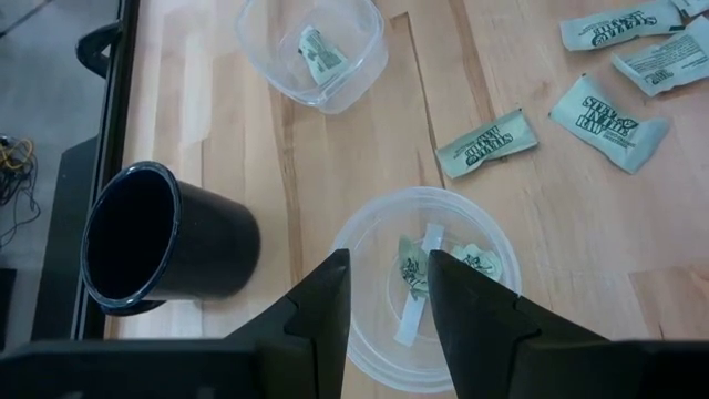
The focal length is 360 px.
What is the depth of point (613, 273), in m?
0.197
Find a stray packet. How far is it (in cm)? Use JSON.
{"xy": [596, 31], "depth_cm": 23.0}
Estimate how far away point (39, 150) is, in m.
2.346
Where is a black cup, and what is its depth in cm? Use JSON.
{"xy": [171, 244], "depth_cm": 22.2}
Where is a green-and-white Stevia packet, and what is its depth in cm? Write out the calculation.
Location: (626, 137)
Edges: (567, 93), (654, 150)
Size in the image = √((654 - 567)² + (150 - 93)²) = 104 px
Actual size ≈ 5.8 cm
Depth = focal length × actual size / size in the image = 360 × 5.8 / 104 = 20.1 cm
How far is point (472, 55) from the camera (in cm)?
26.5
